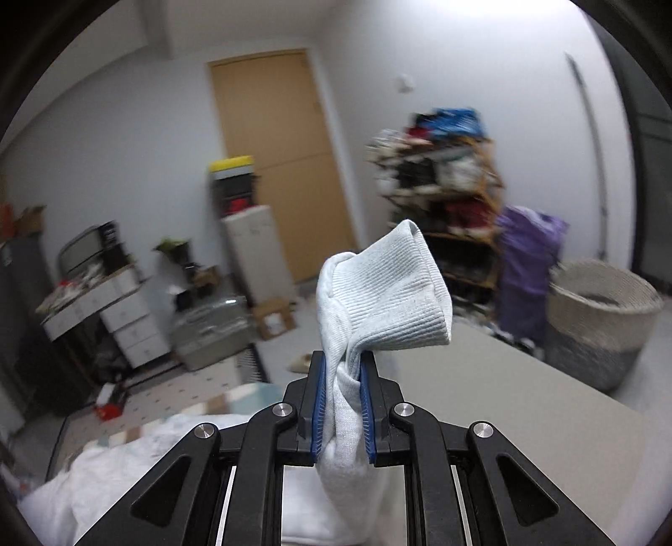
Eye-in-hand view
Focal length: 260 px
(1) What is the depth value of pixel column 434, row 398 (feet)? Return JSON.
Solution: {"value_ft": 1}
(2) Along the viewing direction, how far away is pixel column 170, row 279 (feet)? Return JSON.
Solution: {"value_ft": 6}
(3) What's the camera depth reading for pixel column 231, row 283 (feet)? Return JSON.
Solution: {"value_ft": 5}
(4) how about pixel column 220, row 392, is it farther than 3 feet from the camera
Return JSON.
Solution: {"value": true}
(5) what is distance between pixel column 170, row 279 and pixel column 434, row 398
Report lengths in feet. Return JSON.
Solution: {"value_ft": 7}
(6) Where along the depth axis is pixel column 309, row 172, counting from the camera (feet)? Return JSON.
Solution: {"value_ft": 7}
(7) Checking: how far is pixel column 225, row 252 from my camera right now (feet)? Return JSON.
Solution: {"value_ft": 6}
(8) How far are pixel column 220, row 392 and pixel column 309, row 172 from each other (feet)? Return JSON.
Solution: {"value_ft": 6}
